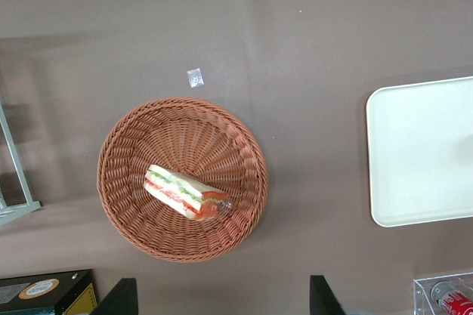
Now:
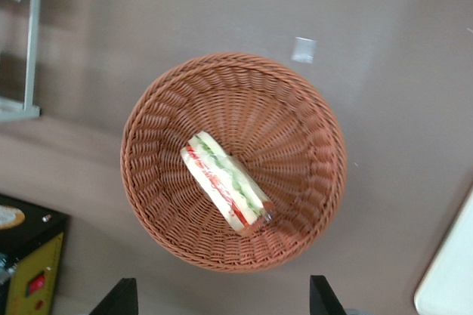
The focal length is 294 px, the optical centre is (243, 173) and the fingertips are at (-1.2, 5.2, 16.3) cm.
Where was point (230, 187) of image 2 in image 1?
[178, 192]
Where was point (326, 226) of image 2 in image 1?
[265, 191]
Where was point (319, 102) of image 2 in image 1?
[215, 108]
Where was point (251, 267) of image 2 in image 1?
[229, 244]
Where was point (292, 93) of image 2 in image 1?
[196, 111]
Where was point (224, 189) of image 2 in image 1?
[176, 196]
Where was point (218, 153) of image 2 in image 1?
[165, 174]
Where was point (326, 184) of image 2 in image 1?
[252, 161]
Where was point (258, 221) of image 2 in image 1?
[203, 206]
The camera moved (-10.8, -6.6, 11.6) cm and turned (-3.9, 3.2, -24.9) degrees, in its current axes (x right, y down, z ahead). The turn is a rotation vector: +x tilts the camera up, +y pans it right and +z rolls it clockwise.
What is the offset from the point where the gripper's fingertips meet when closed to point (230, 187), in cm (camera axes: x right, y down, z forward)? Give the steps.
Match in image 1: (178, 192)
Lens distortion: small
Without the rotation = (178, 192) rotated by (3.9, -3.2, 24.9) degrees = (163, 140)
Shift in x = 163 - 230 = -67 px
Pixels from centre = 163 - 243 = -80 px
Depth = (focal length * move right - pixels from centre * move ahead) / shift = (294 * (-10.8) - (-80) * 11.6) / (-67) = (-3175.2 - (-928)) / (-67) = -2247.2 / (-67) = 33.5 cm
Right of the camera = (x - centre x) * depth / focal length = (230 - 243) * 33.5 / 294 = -1.5 cm
Down from the camera = (y - centre y) * depth / focal length = (187 - 173) * 33.5 / 294 = 1.6 cm
From the fingertips = (right, down, depth) - fingertips = (-1.5, 1.6, 33.5) - (-1.2, 5.2, 16.3) = (-0.3, -3.6, 17.2) cm
Would closing now pinch that exact spot? no
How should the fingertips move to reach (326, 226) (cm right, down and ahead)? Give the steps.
Match in image 1: (265, 191)
Lens distortion: small
Without the rotation = (265, 191) rotated by (3.9, -3.2, 24.9) degrees = (244, 176)
Shift in x = 244 - 326 = -82 px
Pixels from centre = 244 - 243 = 1 px
Depth = (focal length * move right - pixels from centre * move ahead) / shift = (294 * (-10.8) - 1 * 11.6) / (-82) = (-3175.2 - 11.6) / (-82) = -3186.8 / (-82) = 38.9 cm
Right of the camera = (x - centre x) * depth / focal length = (326 - 243) * 38.9 / 294 = 11.0 cm
Down from the camera = (y - centre y) * depth / focal length = (226 - 173) * 38.9 / 294 = 7.0 cm
From the fingertips = (right, down, depth) - fingertips = (11.0, 7.0, 38.9) - (-1.2, 5.2, 16.3) = (12.2, 1.8, 22.6) cm
Would closing now pinch that exact spot? no
